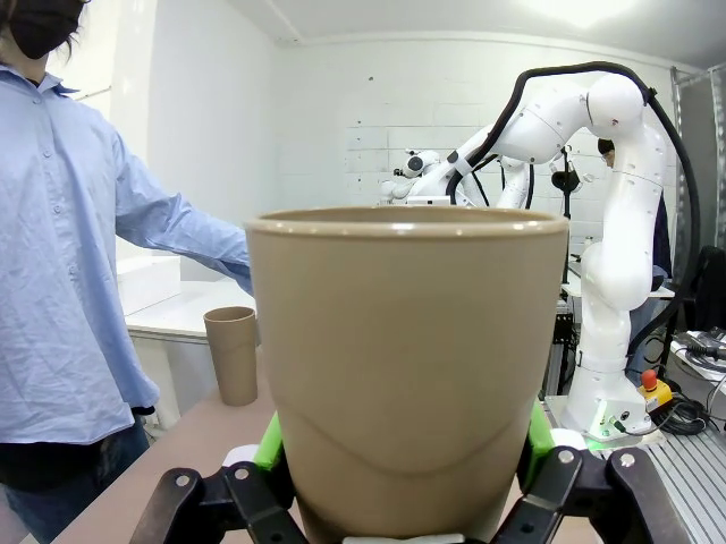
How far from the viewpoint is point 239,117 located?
275.5 centimetres

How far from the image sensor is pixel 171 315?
1.21m

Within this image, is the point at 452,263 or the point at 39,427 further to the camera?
the point at 39,427

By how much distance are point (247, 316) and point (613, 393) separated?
2.377 feet

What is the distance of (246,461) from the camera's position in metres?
0.10

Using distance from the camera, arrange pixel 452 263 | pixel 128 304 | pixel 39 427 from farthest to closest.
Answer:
pixel 128 304, pixel 39 427, pixel 452 263

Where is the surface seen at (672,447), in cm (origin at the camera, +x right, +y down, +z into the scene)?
(64.2, 35.0, 63.8)

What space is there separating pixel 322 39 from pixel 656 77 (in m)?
3.15

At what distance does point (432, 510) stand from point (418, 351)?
0.04m

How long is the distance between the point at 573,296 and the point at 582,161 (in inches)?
66.64

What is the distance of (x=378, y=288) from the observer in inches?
2.62

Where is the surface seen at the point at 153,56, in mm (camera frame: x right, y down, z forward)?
(-1045, -1107, 1636)

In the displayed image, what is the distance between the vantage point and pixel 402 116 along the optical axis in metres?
3.41

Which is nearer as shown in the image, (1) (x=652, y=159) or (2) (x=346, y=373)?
(2) (x=346, y=373)

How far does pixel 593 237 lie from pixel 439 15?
2.19 metres

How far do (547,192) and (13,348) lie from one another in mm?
3091

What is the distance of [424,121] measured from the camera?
3385 millimetres

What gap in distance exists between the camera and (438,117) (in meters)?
3.36

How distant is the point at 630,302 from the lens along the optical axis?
0.64 m

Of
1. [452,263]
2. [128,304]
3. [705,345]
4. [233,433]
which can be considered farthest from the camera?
[128,304]

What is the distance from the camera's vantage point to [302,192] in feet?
12.08

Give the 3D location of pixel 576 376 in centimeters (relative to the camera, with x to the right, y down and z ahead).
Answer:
(44.1, 20.2, 76.6)
